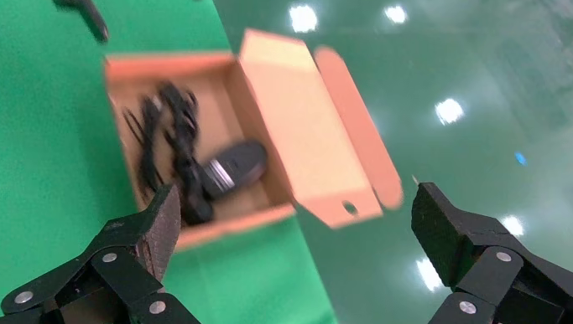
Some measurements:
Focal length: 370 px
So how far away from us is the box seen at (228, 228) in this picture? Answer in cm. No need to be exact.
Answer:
42 cm.
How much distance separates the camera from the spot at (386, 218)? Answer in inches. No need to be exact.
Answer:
23 in.
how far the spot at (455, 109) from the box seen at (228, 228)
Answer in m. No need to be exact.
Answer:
0.63 m.
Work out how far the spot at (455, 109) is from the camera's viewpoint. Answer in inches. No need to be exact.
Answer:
33 in.
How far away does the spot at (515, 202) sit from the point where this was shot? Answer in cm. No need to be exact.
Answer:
78 cm.
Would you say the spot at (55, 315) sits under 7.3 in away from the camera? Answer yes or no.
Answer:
Yes.
